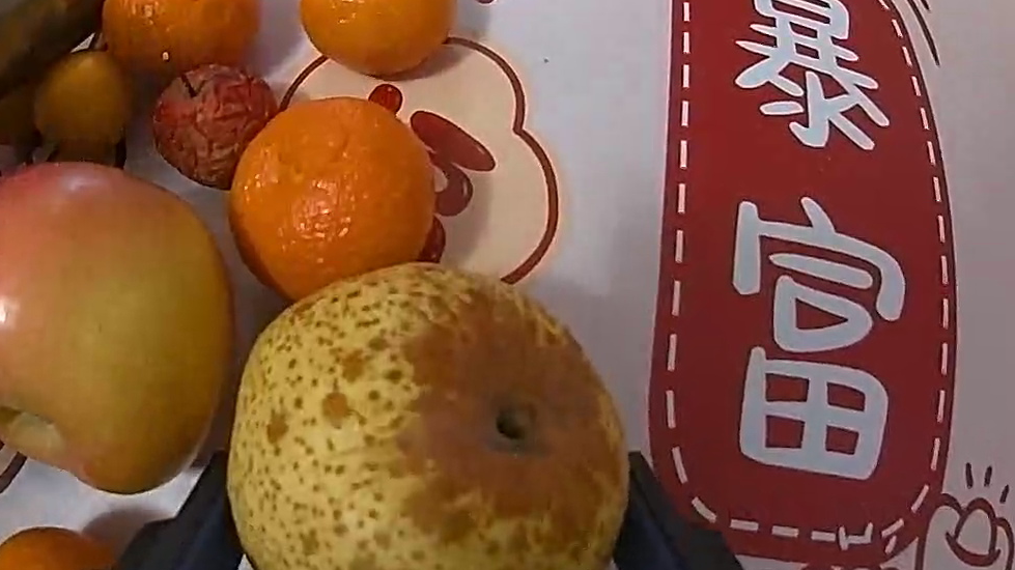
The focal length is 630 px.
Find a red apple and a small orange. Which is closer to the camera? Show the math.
Red apple: pixel (82, 322), depth ≈ 9.3 cm
Small orange: pixel (335, 187), depth ≈ 11.9 cm
Depths: 9.3 < 11.9
Answer: red apple
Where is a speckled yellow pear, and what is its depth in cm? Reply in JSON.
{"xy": [427, 453], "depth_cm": 8.0}
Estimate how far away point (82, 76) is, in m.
0.144
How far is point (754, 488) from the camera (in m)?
0.128
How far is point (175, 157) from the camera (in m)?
0.148
